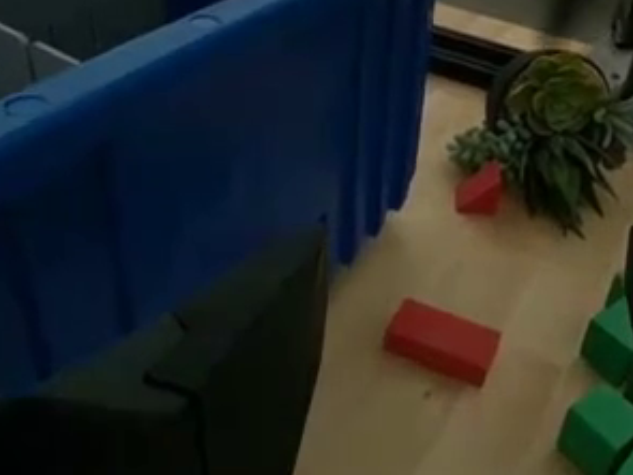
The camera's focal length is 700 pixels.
If the red block at x=432, y=336 tows the plant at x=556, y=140 behind it, which way is the pair heading in the image, left or right?
left
From the camera's view, can you rule out the plant being to the left of the red block at x=432, y=336?
yes
Is it true that the plant is closer to the camera than the green block at x=604, y=422?
no
Suppose someone stood far beyond both objects, looking straight back toward the camera. Which would be nearer to them, the green block at x=604, y=422 or the plant?
the plant
Cutting the print down the middle and keeping only the left piece, would you still have most of the green block at x=604, y=422?
no
